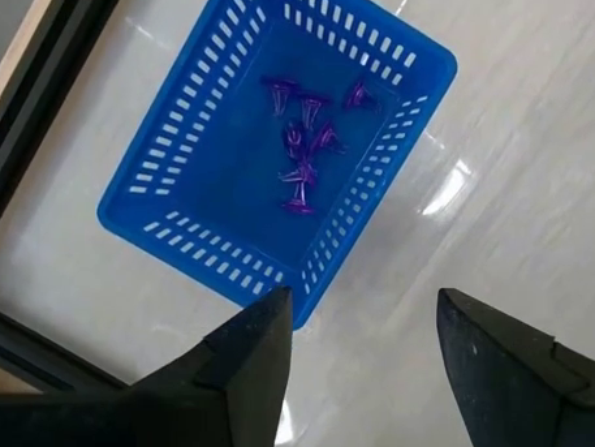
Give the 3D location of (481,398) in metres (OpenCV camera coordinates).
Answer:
(0.036, 0.034, 0.079)

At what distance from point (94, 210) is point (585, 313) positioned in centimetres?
31.3

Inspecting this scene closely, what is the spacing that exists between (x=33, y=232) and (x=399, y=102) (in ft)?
0.773

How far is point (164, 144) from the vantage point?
21.7 cm

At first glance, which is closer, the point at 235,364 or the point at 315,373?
the point at 235,364

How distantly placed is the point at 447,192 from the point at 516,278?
0.229 feet

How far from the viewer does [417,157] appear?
249 millimetres

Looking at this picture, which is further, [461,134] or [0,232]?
[0,232]

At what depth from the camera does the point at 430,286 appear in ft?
0.840

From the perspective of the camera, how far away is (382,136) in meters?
0.240

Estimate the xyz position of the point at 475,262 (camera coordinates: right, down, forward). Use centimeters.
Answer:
(11.0, 2.4, 25.3)

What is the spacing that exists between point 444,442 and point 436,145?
192 mm

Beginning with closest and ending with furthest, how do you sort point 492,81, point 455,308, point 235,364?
point 235,364, point 455,308, point 492,81

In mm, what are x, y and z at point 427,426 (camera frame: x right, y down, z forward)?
(85, 133, 266)

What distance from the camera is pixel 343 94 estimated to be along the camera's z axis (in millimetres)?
242

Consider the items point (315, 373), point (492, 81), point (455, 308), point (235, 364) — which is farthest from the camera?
point (315, 373)

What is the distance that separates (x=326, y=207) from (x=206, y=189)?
0.071 metres

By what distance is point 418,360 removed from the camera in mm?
262

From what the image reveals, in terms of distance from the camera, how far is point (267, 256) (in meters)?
0.255

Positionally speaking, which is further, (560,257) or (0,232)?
(0,232)

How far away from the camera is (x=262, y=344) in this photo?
2.94 inches

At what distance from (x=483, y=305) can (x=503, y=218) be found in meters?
0.179

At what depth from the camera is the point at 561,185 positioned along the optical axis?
0.800 feet
